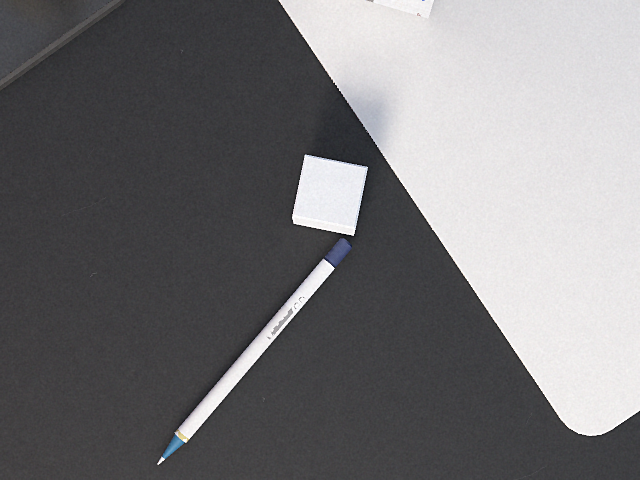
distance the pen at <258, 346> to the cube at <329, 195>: 0.077 meters
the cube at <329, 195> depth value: 0.483 meters
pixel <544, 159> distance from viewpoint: 0.511 meters
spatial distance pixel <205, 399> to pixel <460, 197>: 0.149 meters
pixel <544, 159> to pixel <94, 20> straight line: 0.220 meters
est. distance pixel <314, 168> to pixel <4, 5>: 0.167 meters
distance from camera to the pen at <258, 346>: 0.498 meters
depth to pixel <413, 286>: 0.508 meters
